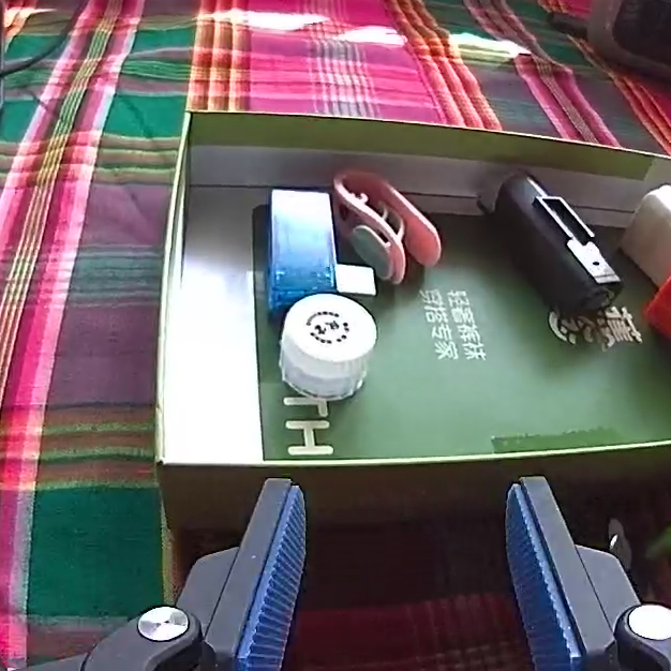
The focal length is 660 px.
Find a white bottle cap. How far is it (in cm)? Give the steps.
Position in the image: (327, 330)
Opposite edges: (313, 396), (339, 295)
Size in the image = sqrt((339 - 313)^2 + (396 - 295)^2) = 104 px
Real size ≈ 3.1 cm
Depth = focal length * real size / size in the image = 660 * 3.1 / 104 = 19.7 cm
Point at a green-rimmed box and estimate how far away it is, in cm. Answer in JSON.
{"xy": [482, 389], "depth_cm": 21.4}
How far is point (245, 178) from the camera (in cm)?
25.0
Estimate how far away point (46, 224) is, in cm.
22.2
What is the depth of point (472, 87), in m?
0.36
